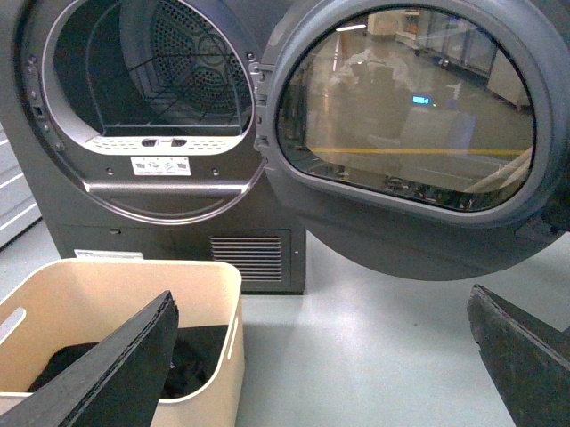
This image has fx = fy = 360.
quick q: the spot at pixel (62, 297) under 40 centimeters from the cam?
no

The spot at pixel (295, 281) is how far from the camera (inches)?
Roughly 33.3 inches.

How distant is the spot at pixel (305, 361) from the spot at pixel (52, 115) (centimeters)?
Best guess: 67.7 centimeters.

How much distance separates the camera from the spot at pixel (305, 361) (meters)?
Maybe 0.711 meters.

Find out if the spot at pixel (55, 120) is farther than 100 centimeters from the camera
no

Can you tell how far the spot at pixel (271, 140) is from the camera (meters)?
Estimated at 0.533 meters.

